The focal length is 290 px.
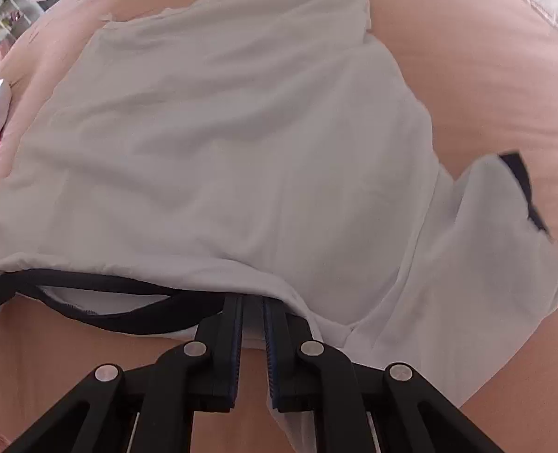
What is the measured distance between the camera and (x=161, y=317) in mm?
111

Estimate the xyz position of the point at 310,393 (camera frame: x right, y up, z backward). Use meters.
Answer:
(0.009, -0.044, -0.067)

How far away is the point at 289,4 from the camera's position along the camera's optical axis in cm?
17.2

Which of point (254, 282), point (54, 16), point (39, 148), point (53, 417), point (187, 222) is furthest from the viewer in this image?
point (54, 16)

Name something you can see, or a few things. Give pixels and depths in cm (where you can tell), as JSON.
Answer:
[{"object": "white T-shirt", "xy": [207, 151], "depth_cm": 14.1}, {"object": "pink bed sheet", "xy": [487, 80]}, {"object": "dark collar band", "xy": [114, 316]}]

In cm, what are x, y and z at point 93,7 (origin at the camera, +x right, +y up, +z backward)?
(-29.5, 36.1, -29.3)

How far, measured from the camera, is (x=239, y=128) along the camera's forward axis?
140 millimetres

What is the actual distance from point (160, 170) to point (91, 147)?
0.066m

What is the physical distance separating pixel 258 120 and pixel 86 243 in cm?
11.7

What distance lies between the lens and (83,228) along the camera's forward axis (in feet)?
0.460

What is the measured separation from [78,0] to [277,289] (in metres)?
0.742

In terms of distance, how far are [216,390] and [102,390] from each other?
0.099ft

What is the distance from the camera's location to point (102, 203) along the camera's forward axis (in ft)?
0.471

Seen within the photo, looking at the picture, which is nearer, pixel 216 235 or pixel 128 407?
pixel 128 407

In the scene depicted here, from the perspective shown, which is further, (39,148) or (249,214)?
(39,148)

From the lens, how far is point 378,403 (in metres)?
0.067

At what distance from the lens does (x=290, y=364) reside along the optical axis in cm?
7.6

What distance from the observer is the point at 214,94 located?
153 millimetres
